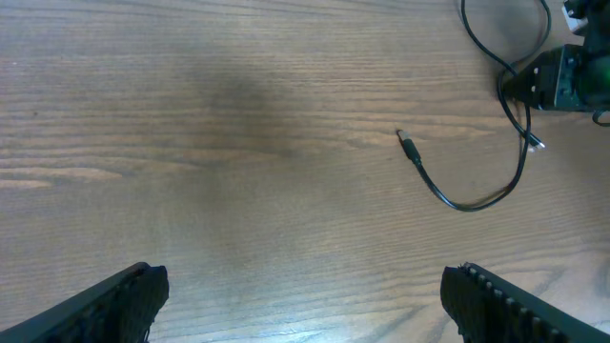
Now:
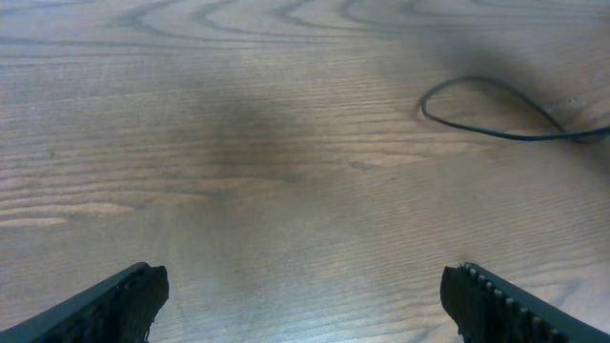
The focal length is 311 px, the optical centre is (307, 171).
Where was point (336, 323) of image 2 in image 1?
[326, 299]
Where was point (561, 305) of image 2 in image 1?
[545, 290]
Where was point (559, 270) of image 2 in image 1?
[547, 257]
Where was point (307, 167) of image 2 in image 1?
[303, 142]
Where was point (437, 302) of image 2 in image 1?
[426, 283]
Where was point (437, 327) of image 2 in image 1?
[424, 307]
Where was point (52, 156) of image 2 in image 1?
[36, 116]
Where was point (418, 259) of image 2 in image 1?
[410, 240]
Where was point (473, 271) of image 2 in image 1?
on the gripper
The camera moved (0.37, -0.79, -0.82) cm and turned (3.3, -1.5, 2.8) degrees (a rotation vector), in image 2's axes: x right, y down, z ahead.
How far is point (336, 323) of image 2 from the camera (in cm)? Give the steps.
Match in image 1: (326, 299)
Lens distortion: small
With the camera's turn undone = (326, 299) rotated by (-3.3, 1.5, -2.8) degrees = (342, 319)
Disparity in x = 342 − 336 = 6 px, too small to triangulate
Depth ≈ 30.9 cm
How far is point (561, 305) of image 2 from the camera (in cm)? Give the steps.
Match in image 1: (545, 290)
Lens distortion: small
With the camera's turn undone = (545, 290) rotated by (-3.3, 1.5, -2.8) degrees = (570, 301)
Disparity in x = 570 − 561 = 9 px, too small to triangulate
Depth ≈ 35.0 cm
